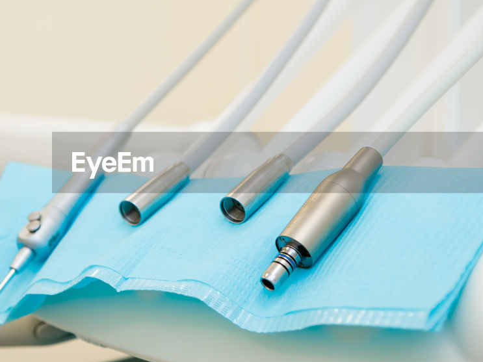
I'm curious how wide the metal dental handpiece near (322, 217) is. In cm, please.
2.2 cm
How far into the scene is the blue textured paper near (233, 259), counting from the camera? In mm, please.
516 mm
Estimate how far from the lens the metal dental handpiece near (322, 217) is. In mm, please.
498 mm
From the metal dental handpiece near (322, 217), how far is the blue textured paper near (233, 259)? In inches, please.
2.0 in
